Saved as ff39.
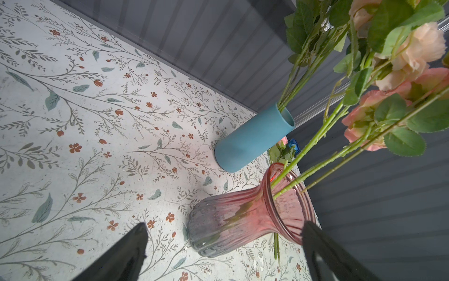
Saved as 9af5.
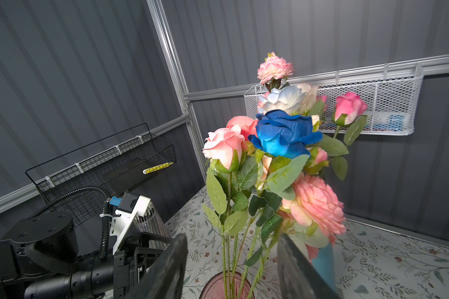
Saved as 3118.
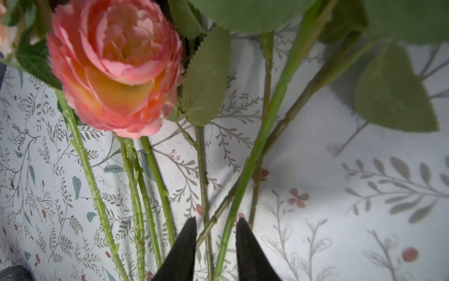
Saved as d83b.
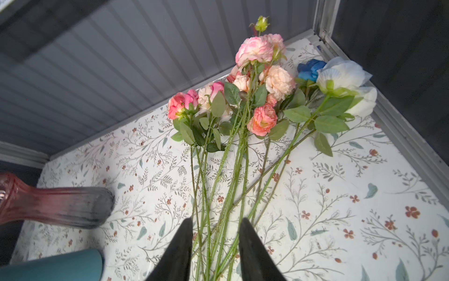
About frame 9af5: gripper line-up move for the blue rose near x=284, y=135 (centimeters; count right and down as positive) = 5.0, -2.2
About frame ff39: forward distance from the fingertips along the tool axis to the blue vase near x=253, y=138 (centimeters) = 27.3
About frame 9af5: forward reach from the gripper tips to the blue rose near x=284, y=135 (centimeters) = 9.4
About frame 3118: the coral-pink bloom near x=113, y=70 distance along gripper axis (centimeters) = 1.4
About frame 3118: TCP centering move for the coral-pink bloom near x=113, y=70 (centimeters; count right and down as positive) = -4.8, -8.1
